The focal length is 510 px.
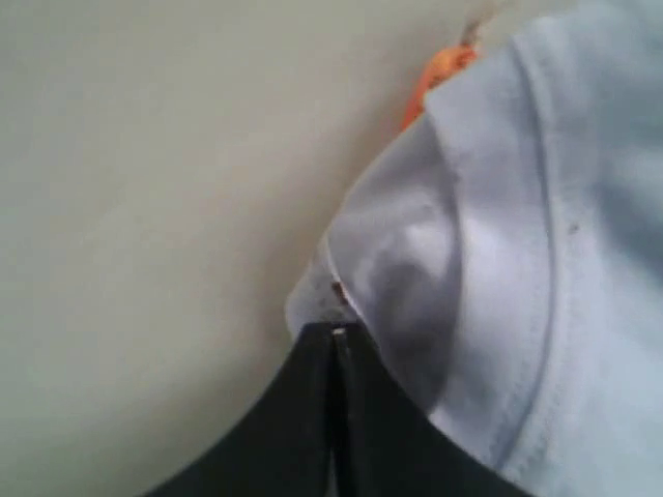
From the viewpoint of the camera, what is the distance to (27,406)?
16.7 centimetres

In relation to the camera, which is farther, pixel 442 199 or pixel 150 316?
pixel 150 316

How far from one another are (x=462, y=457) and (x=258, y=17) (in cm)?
14.2

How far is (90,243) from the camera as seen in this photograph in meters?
0.17

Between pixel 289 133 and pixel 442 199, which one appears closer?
pixel 442 199

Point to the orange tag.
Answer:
(440,72)

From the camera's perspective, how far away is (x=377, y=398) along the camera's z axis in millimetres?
84

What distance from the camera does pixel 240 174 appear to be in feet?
0.51

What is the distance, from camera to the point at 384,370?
9.3 centimetres

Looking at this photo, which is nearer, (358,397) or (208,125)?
(358,397)

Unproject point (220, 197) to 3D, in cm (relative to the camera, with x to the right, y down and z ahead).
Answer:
(-3.4, -0.9, 15.7)

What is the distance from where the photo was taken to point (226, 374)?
5.73 inches

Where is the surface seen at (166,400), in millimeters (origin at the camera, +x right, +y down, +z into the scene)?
(-48, 51, 150)

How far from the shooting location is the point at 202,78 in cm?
16.7

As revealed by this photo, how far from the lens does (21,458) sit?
0.16m

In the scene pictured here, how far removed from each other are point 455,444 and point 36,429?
0.488 feet

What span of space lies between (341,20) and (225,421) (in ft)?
0.40

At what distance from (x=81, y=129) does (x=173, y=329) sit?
0.08 m
